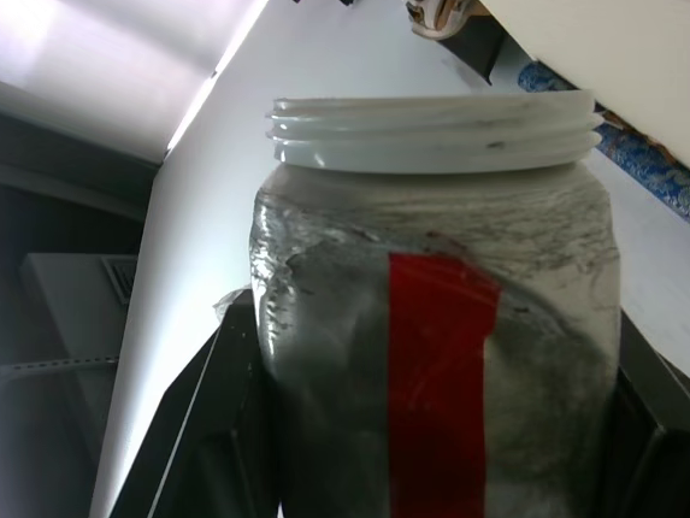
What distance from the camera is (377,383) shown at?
61 millimetres

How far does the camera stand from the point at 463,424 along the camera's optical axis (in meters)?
0.061

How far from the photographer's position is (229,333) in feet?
0.245

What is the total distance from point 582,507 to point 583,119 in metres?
0.053

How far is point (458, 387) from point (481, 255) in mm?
17

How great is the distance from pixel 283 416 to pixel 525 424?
0.107 feet

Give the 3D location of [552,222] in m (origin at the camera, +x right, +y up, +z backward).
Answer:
(0.026, 0.005, -0.058)

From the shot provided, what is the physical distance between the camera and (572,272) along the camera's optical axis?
5.8 centimetres

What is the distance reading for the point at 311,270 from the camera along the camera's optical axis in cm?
6.1

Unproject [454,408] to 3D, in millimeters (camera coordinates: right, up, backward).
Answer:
(14, -19, -60)

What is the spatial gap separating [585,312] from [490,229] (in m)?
0.016

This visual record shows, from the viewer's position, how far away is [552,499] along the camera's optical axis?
0.063m

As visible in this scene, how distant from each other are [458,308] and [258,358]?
0.098 ft

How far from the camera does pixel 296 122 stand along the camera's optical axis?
63mm

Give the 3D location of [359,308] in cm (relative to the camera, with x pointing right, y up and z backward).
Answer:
(0.2, -0.6, -6.0)

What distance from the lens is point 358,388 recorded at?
2.44 inches

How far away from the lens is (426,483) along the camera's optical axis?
0.206ft

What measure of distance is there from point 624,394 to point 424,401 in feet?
0.088
